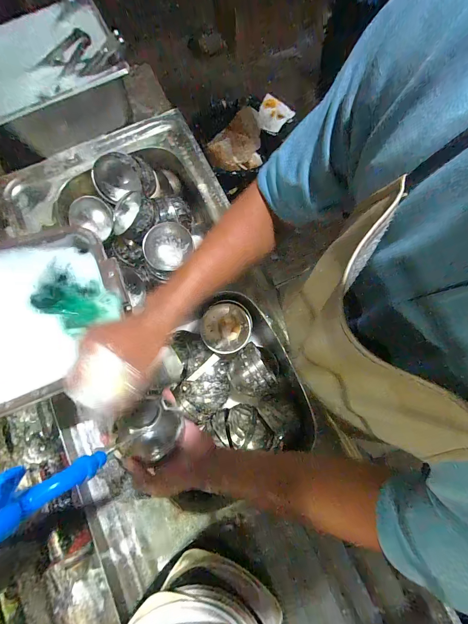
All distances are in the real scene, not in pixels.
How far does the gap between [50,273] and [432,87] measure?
1.614 ft

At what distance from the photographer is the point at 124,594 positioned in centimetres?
48.1

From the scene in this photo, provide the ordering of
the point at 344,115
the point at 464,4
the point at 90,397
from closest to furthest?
1. the point at 464,4
2. the point at 344,115
3. the point at 90,397

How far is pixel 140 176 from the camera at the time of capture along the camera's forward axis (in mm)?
667

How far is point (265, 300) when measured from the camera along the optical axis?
574mm

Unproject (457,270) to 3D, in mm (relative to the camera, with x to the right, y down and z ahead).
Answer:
(140, -26, 171)

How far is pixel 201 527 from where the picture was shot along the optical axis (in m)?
0.501

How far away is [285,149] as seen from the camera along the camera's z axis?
0.328 meters

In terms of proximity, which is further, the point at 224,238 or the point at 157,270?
the point at 157,270

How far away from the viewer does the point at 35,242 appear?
433 mm

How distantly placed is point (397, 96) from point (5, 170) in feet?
2.652

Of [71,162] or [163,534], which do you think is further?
[71,162]

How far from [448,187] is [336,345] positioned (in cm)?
15.3

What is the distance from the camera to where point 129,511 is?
51.4cm

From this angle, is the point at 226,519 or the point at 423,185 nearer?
the point at 423,185

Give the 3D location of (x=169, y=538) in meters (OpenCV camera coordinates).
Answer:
(-0.119, 0.413, 0.500)

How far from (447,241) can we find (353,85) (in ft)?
0.534

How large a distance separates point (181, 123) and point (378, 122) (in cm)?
62.7

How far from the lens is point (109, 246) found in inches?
27.14

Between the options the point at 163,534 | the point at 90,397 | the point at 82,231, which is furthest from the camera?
the point at 163,534

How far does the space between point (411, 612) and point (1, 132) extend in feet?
4.100

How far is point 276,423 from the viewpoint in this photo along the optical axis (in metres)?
0.584

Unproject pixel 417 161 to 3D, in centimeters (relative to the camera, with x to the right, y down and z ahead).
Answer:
(12.6, -10.3, 18.8)
